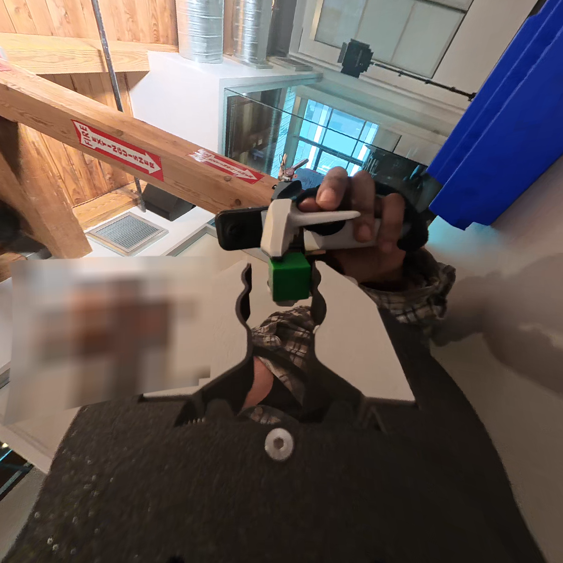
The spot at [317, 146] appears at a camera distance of 4.0m.
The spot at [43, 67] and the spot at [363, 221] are 2.5m apart.
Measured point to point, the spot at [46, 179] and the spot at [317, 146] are 3.7m apart.
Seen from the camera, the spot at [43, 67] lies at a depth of 1.5m.
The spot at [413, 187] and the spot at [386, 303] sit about 2.8m from each other.
